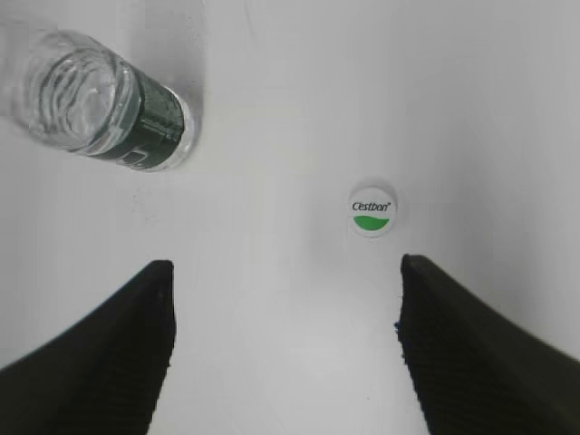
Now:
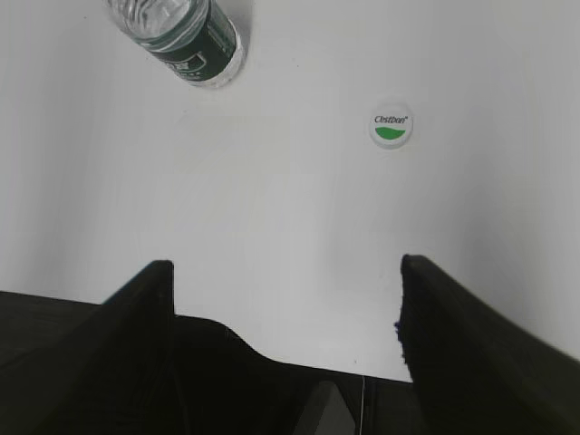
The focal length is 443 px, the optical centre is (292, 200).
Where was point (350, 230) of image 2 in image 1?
[332, 334]
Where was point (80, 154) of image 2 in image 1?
[16, 250]
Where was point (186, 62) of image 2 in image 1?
[122, 158]
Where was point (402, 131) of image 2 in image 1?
[386, 220]
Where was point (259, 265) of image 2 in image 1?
[229, 377]
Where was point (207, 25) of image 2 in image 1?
[140, 120]
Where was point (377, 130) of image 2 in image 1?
[356, 219]
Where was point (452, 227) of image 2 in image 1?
hidden
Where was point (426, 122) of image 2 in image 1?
[413, 205]
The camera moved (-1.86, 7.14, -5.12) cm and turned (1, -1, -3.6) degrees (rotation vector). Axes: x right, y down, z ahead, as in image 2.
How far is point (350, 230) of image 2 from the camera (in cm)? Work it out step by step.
Same point in image 1: (332, 334)
Lens distortion: small
With the camera's turn undone = (332, 334) rotated by (-1, 1, 3.6) degrees = (331, 345)
Disparity in y = 345 - 230 = 115 px
Pixels from centre = 345 - 200 = 145 px
Depth = (focal length · move down - pixels from centre · move ahead) / disparity = (443 · 7.14 - 145 · (-5.12)) / 115 = (3163.02 - (-742.4)) / 115 = 3905.42 / 115 = 34.0 cm
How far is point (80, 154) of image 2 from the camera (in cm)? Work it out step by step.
Same point in image 1: (16, 250)
Lens distortion: small
With the camera's turn undone = (16, 250) rotated by (-1, 1, 3.6) degrees = (23, 240)
Disparity in y = 240 - 154 = 86 px
Pixels from centre = 240 - 200 = 40 px
Depth = (focal length · move down - pixels from centre · move ahead) / disparity = (443 · 7.14 - 40 · (-5.12)) / 86 = (3163.02 - (-204.8)) / 86 = 3367.82 / 86 = 39.2 cm
